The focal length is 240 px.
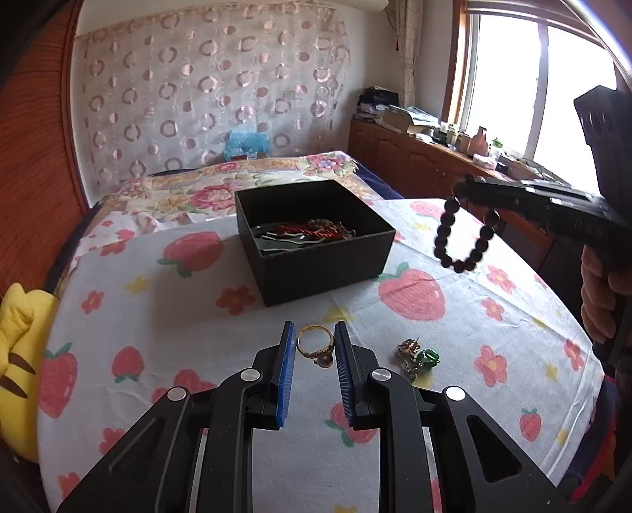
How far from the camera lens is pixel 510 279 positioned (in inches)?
10.64

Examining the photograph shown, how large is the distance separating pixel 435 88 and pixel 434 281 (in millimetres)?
2089

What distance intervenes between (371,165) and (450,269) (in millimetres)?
1910

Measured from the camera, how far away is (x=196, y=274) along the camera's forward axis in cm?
23.0

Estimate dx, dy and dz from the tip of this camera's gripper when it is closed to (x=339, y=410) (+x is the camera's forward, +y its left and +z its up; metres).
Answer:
(0.015, -0.017, -0.062)

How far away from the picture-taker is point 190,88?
1274 mm

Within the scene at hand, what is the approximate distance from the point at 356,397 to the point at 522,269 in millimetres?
401

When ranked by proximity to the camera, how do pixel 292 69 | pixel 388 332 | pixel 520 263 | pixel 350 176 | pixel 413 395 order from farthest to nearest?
pixel 292 69, pixel 350 176, pixel 520 263, pixel 388 332, pixel 413 395

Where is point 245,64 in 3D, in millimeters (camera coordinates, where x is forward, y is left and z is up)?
(1333, 539, 1580)

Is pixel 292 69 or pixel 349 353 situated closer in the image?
pixel 349 353

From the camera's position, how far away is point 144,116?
4.062 ft

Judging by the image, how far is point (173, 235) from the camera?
27.8 centimetres

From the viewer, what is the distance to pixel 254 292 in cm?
22.1

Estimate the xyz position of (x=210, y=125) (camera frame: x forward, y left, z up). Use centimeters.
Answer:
(156.4, 83.3, 113.7)

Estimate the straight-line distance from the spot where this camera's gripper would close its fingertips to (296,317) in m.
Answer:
0.075

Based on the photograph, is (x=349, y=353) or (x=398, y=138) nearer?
(x=349, y=353)

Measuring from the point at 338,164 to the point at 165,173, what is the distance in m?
1.001

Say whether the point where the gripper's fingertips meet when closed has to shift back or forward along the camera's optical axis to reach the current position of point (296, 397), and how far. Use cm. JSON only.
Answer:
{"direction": "forward", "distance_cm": 2.0}

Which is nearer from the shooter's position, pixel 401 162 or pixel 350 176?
pixel 350 176

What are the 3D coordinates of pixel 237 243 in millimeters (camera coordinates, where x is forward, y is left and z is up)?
(273, 90, 29)

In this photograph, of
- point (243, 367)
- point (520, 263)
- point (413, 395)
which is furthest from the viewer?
point (520, 263)

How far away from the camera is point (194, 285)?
8.60 inches

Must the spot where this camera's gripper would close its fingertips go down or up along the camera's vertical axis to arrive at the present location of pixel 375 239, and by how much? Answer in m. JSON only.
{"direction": "up", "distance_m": 0.060}

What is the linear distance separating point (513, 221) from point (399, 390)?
1.362 m

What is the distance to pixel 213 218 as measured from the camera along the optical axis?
818mm

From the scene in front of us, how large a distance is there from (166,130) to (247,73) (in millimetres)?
776

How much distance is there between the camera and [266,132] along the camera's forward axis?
180.2cm
